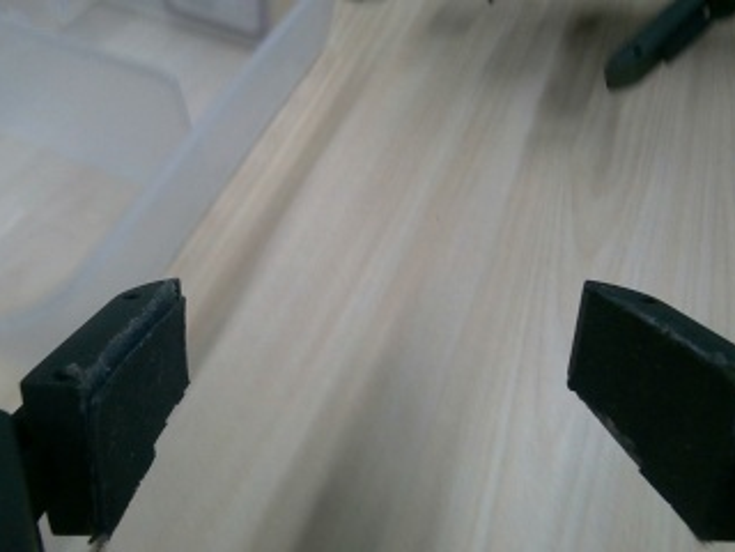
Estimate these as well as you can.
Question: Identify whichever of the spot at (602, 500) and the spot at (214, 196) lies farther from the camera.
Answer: The spot at (214, 196)

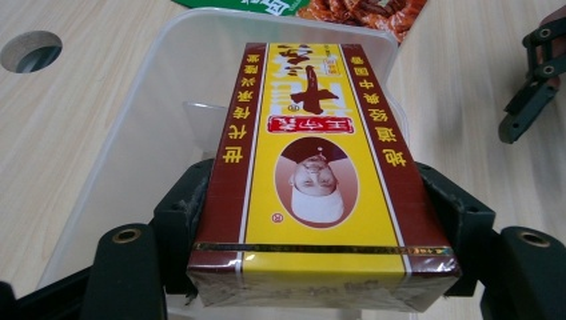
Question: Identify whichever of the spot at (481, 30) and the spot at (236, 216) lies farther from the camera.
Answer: The spot at (481, 30)

